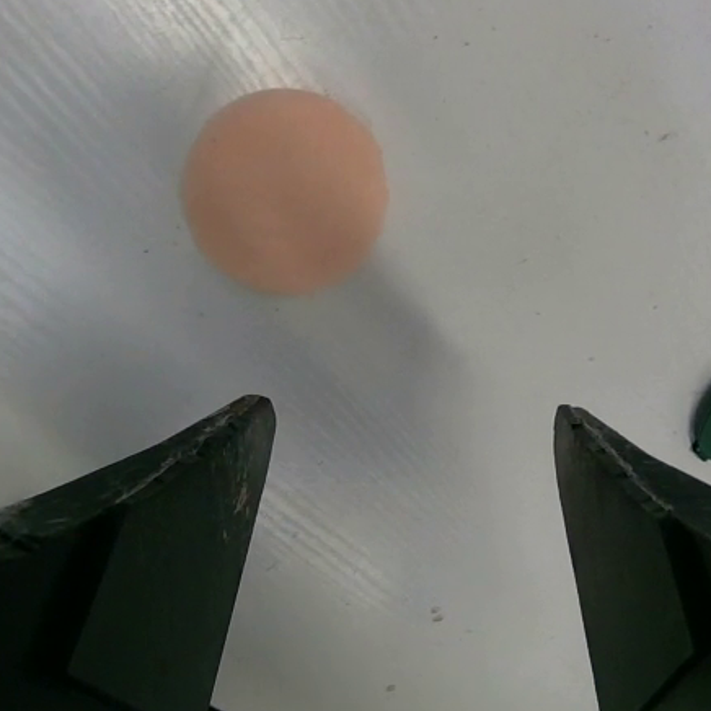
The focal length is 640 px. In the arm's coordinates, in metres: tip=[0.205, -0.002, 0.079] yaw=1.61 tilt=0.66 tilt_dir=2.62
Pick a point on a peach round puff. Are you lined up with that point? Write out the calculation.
Peach round puff: pixel (284, 188)
Going straight down, the gripper lands at: (336, 326)
Offset right in the image: about -0.014 m
Offset up in the image: about 0.046 m
Image right, in the arm's axes = (cos(yaw), sin(yaw)) = (cos(1.61), sin(1.61)) = (-0.039, 0.999)
Image up, in the arm's axes = (-sin(yaw), cos(yaw)) = (-0.999, -0.039)
Move = offset right * image right + offset up * image up = -0.014 * (-0.039, 0.999) + 0.046 * (-0.999, -0.039) = (-0.045, -0.016) m
Goal = tip + move = (0.205, -0.002) + (-0.045, -0.016) = (0.160, -0.018) m
Distance to move = sqrt((-0.045)^2 + (-0.016)^2) = 0.048 m
Lined up (within 0.02 m)? 0.048 >= 0.02, so no
